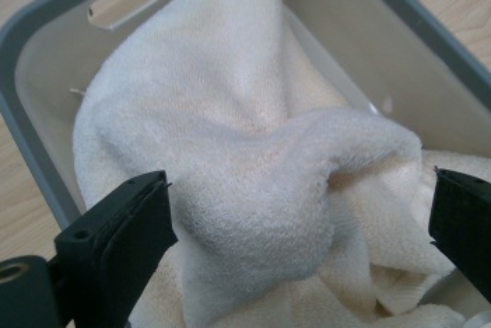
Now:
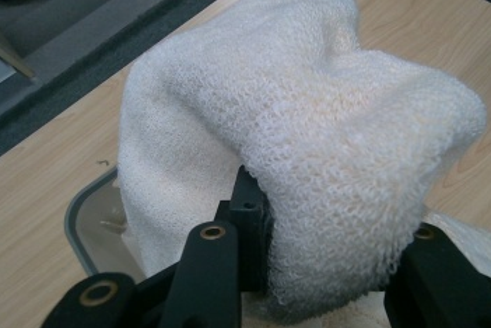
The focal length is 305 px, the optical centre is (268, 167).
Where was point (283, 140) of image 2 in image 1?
moved
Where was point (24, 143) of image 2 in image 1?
out of view
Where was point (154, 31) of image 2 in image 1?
out of view
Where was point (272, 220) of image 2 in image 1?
moved
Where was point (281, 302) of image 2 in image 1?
moved
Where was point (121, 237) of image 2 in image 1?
hidden
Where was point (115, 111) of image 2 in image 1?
out of view
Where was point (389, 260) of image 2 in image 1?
moved
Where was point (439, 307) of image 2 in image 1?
on the gripper
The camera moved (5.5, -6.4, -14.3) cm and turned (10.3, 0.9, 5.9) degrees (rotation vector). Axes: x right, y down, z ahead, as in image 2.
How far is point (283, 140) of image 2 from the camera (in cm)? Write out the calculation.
In image 1: it moved, so can't triangulate
Depth by eye ~ 7.9 cm
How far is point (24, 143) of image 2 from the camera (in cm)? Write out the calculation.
In image 1: out of view, so can't triangulate
Depth by eye ~ 44.8 cm
